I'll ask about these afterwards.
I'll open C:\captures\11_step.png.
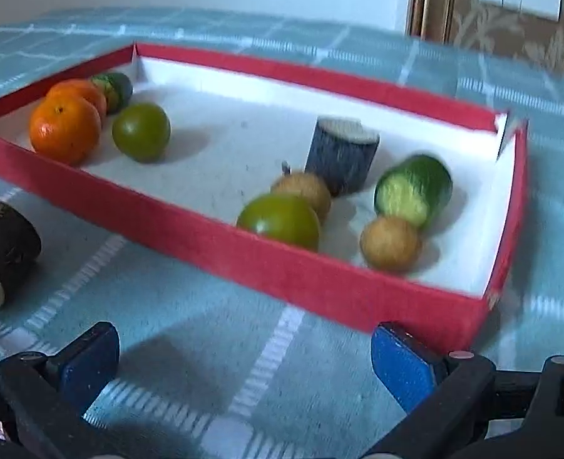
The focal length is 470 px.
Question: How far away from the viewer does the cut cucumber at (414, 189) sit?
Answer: 21.0 cm.

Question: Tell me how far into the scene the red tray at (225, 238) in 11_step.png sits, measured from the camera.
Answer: 17.1 cm.

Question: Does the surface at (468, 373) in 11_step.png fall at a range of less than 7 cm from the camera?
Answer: No.

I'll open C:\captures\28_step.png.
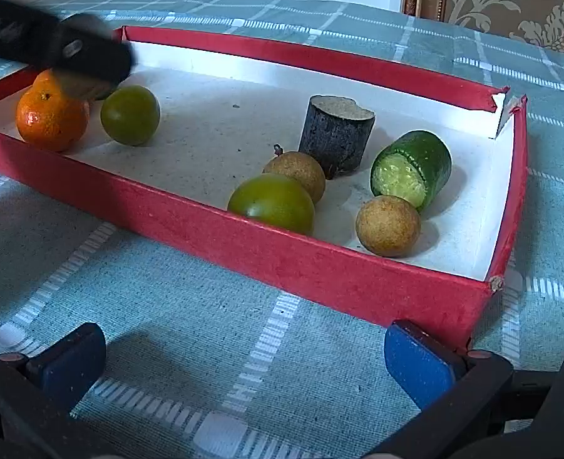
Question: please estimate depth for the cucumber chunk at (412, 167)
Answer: 20.2 cm.

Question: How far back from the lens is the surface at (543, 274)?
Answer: 19.0 cm.

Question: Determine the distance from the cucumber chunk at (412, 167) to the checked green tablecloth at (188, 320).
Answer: 11.5 cm.

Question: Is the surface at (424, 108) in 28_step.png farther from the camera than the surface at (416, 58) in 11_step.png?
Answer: No.

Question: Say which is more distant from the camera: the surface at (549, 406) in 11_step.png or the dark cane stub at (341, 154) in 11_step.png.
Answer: The dark cane stub at (341, 154) in 11_step.png.

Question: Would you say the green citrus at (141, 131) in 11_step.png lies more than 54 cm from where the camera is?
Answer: No.

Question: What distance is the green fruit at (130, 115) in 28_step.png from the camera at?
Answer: 24.0 cm.

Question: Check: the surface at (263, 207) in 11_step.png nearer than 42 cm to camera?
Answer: Yes.

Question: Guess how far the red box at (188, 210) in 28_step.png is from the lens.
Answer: 16.6 cm.

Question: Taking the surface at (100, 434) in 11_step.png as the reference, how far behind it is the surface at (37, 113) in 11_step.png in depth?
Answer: 17.8 cm.

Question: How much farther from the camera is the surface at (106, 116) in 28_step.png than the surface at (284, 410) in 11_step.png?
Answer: 9.7 cm.

